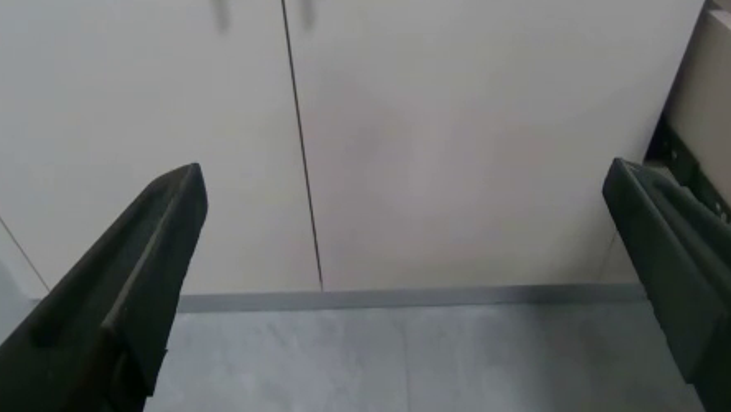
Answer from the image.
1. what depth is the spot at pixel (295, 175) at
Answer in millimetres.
622 millimetres, roughly.
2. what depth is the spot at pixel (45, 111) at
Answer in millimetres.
558 millimetres, roughly.
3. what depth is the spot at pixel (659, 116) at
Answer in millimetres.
622 millimetres, roughly.
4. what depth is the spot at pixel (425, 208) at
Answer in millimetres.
667 millimetres, roughly.
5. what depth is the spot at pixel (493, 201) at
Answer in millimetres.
662 millimetres, roughly.
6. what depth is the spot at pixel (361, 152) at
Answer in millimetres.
604 millimetres, roughly.
